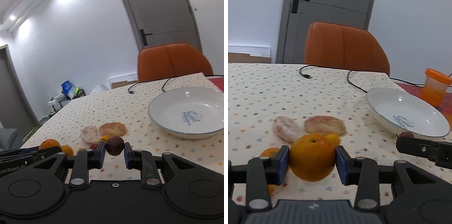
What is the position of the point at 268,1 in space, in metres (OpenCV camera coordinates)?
(-0.615, -1.004, 1.369)

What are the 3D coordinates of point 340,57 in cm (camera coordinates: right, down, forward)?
(0.7, -24.2, 80.5)

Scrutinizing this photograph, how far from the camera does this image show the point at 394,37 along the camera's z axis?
4.720ft

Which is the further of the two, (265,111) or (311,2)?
(311,2)

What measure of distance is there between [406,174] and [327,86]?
423 mm

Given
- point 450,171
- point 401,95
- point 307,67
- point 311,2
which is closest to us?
point 450,171

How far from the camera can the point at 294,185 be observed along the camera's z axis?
0.663 ft

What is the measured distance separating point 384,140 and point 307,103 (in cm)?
17.3

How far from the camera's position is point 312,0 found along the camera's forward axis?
1492 millimetres

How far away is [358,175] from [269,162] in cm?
5.3

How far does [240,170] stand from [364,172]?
2.58 inches

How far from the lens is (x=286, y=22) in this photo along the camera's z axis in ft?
4.99

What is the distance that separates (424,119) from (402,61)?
3.487ft

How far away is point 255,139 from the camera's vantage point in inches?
9.94

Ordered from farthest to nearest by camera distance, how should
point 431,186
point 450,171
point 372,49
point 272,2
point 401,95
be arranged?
point 272,2, point 372,49, point 401,95, point 450,171, point 431,186

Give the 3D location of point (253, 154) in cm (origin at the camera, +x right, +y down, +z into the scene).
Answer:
(-11.5, 5.9, 22.4)

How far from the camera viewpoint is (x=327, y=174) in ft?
0.45

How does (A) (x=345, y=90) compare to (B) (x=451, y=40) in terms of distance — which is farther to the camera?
(B) (x=451, y=40)

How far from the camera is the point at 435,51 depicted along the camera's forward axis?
1043 millimetres

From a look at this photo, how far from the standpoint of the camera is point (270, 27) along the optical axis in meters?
1.51

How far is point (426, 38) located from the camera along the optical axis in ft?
3.62

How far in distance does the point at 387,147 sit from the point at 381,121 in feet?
0.18

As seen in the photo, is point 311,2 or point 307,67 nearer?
point 307,67
